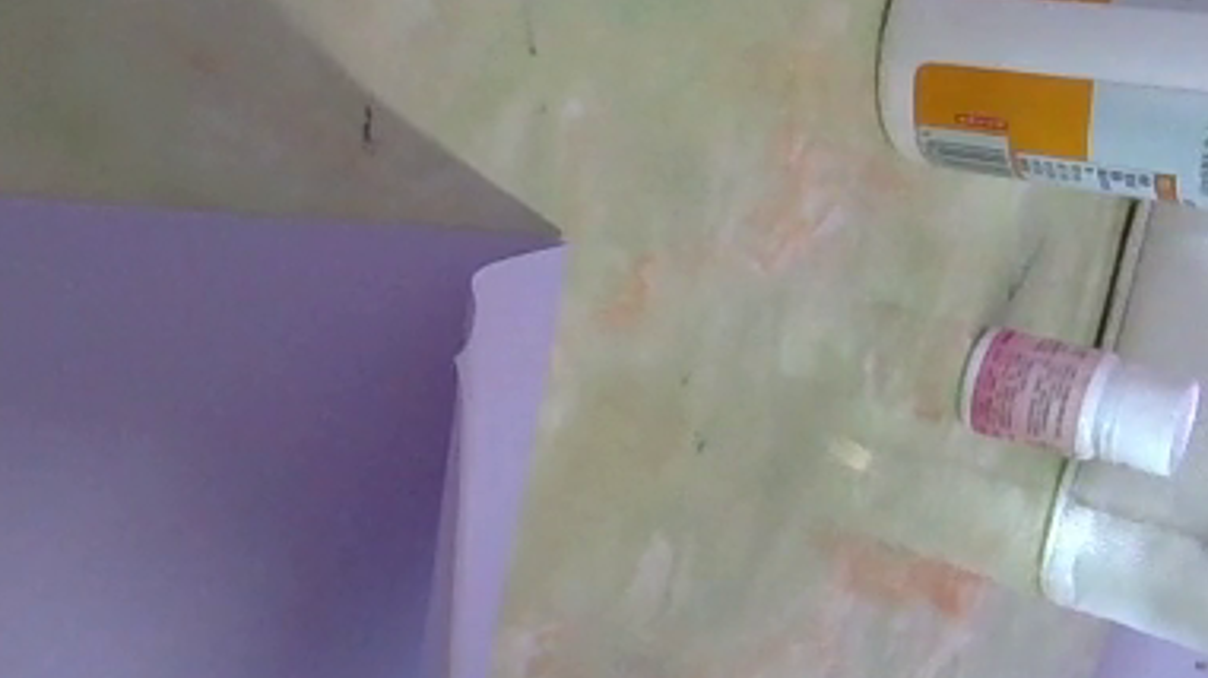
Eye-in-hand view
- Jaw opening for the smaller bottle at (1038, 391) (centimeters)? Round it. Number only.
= 3
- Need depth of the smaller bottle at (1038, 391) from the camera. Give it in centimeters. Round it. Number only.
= 32
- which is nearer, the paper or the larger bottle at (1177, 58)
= paper
